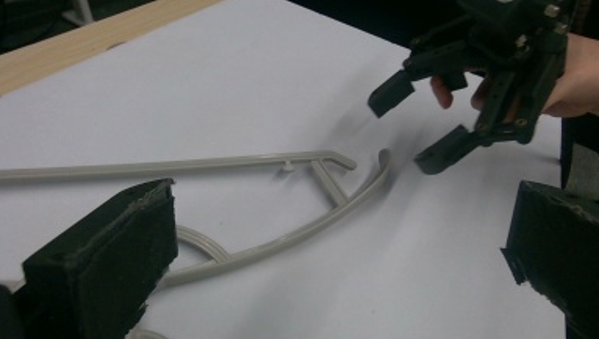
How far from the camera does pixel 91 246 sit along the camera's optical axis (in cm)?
6.0

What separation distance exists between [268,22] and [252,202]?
0.328 metres

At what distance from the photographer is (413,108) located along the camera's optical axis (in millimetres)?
401

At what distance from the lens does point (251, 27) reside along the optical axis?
48.3 centimetres

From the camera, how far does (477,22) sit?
0.240 meters

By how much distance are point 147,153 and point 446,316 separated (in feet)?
0.891

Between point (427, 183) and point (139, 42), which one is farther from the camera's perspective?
point (139, 42)

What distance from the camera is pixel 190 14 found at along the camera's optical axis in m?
0.525

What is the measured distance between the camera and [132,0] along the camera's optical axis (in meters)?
2.007

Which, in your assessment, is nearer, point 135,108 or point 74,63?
point 135,108

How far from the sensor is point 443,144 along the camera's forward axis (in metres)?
0.229

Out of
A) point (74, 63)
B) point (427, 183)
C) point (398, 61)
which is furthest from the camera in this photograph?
point (398, 61)

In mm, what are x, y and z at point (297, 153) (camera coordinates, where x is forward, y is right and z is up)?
(322, -1, 15)

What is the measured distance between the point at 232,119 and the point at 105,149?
115mm

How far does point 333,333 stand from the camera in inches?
8.61

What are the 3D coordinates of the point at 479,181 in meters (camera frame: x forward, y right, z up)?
(0.333, 0.181, -0.013)

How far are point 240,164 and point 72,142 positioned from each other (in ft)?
0.473

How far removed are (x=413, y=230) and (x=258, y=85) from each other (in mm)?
233

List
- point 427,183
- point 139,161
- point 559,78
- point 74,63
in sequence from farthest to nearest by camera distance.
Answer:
point 74,63, point 427,183, point 139,161, point 559,78

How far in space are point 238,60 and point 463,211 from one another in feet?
1.009

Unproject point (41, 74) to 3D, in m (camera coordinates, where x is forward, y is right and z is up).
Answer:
(0.386, -0.288, 0.107)

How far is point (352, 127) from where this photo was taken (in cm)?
36.5

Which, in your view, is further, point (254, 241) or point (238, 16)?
point (238, 16)
